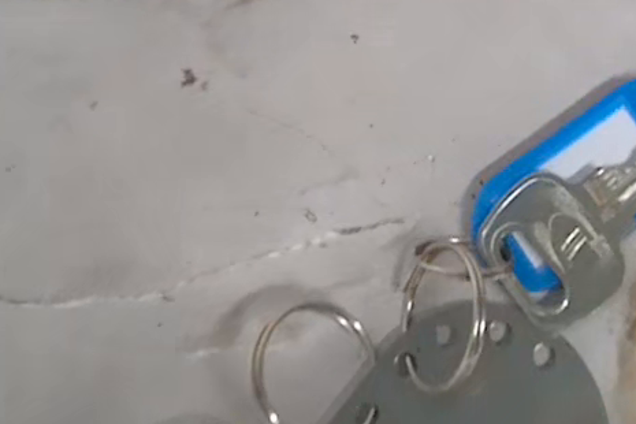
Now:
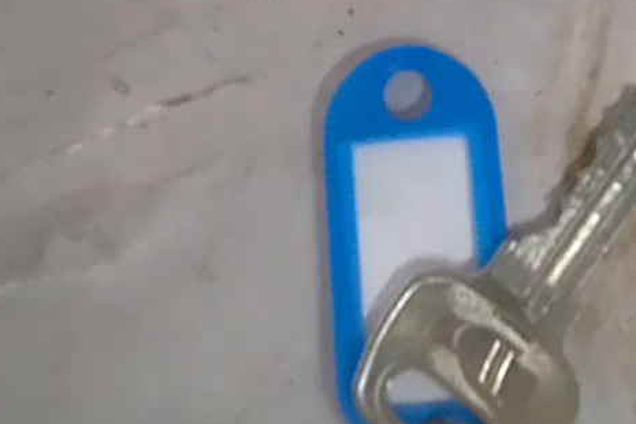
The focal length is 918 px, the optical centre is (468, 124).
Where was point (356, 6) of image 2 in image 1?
[486, 179]
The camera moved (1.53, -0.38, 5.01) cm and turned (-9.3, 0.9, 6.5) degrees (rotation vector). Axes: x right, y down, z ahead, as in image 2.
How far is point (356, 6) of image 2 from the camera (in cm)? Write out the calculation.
Same point in image 1: (486, 179)
Lens distortion: small, but non-square pixels can throw off triangulation
Depth by eye ≈ 12.3 cm
